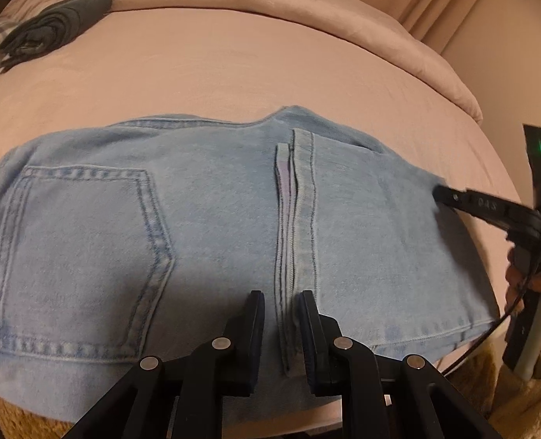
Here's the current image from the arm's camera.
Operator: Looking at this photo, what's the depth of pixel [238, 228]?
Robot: 13.4 cm
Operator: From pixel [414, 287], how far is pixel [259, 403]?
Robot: 13.1 cm
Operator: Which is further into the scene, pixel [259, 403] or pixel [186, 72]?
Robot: Pixel [186, 72]
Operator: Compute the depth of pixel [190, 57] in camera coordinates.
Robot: 23.9 cm
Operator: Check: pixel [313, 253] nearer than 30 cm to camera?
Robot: Yes
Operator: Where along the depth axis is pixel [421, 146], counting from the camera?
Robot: 28.2 cm
